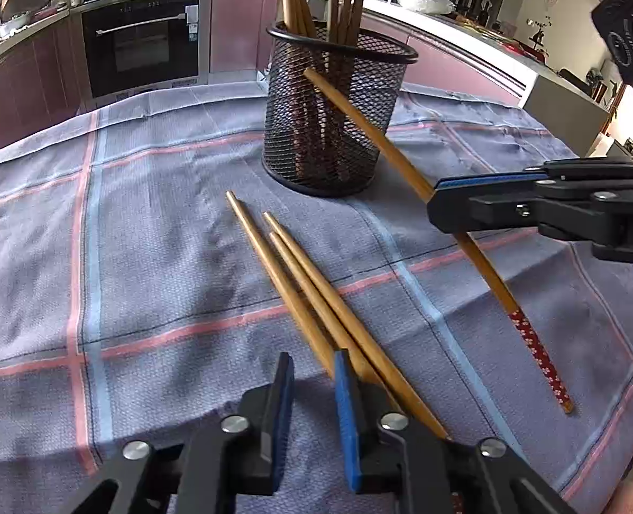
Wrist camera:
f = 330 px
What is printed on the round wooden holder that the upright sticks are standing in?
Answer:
The holder isn't wooden; it's made of black mesh.
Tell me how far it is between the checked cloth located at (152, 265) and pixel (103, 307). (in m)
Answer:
0.034 m
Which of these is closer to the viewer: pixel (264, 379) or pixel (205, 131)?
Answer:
Pixel (264, 379)
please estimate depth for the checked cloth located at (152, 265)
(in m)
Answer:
0.153 m
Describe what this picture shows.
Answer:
Two black grippers are over a table with a checked cloth, one holding a chopstick and the other near several loose chopsticks, with more standing in a mesh cup and a kitchen behind.
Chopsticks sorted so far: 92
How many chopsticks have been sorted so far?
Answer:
So far, 92 chopsticks have been sorted.
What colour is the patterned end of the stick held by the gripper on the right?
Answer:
Red with white spots
